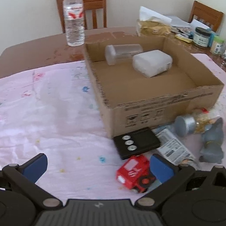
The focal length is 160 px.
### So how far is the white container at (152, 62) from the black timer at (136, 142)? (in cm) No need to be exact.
Roughly 20 cm.

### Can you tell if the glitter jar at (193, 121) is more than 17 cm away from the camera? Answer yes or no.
Yes.

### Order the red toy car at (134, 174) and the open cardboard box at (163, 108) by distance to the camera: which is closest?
The red toy car.

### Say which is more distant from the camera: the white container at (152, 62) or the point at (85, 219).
The white container at (152, 62).

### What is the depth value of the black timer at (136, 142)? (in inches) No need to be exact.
Roughly 10 in.

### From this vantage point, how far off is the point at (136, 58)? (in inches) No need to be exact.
Roughly 15 in.

